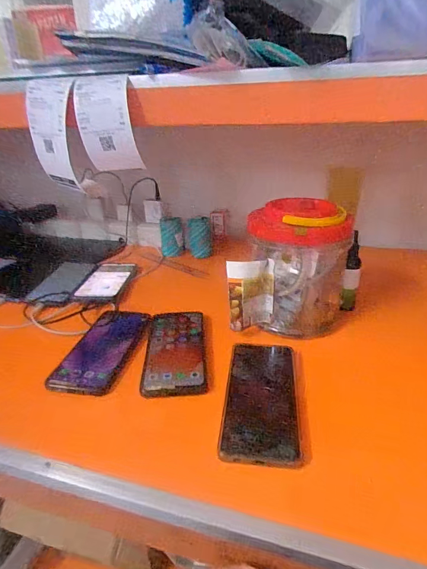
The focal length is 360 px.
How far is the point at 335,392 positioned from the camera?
1.646ft

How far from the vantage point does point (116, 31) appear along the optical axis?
18.55 inches

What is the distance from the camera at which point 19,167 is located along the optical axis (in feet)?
3.364

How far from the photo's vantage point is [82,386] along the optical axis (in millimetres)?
420

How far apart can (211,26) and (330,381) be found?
1.679ft

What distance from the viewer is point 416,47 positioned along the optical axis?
0.403 meters

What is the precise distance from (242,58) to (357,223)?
470 millimetres

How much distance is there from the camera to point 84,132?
51.1 cm

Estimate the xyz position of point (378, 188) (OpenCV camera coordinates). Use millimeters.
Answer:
(364, -211, 787)

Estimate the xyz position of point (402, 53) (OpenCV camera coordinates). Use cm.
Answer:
(21.9, -26.7, 41.3)

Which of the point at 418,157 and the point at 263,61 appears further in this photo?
the point at 418,157

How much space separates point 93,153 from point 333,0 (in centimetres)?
40.6

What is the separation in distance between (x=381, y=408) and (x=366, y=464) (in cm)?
7.7

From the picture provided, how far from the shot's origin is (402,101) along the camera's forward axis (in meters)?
0.527

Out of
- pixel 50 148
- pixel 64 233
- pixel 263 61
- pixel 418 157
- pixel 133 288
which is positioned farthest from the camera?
pixel 64 233

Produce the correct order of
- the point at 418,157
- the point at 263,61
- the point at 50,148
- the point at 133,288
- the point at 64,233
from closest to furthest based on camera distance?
the point at 263,61 < the point at 50,148 < the point at 133,288 < the point at 418,157 < the point at 64,233

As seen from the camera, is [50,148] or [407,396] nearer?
[407,396]

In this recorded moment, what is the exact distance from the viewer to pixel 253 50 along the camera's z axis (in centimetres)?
47.9

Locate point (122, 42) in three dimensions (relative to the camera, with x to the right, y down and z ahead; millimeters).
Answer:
(-122, -323, 477)

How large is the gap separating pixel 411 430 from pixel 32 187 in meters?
1.076

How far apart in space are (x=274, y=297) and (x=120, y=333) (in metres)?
0.223

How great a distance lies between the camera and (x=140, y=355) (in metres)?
0.468

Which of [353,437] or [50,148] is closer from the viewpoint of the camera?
[353,437]
